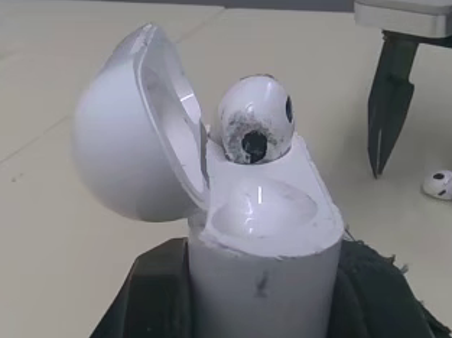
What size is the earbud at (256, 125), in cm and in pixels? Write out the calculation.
Actual size ~ 1.3 cm
Edge pixels: (256, 75), (256, 163)
Size in pixels = 163 - 75 = 88 px
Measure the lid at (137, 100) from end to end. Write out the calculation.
Actual size ~ 2.6 cm
Edge pixels: (135, 32), (141, 220)
Size in pixels = sqrt((141 - 135)**2 + (220 - 32)**2) = 188 px
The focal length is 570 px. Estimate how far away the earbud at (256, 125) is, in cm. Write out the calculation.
Distance from the camera = focal length * actual size / size in pixels = 570 * 1.3 / 88 = 8.4 cm
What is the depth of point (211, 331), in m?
0.077
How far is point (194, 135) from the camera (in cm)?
8.1
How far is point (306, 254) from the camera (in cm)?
6.9
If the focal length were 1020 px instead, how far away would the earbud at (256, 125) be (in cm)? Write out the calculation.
Distance from the camera = focal length * actual size / size in pixels = 1020 * 1.3 / 88 = 15.1 cm
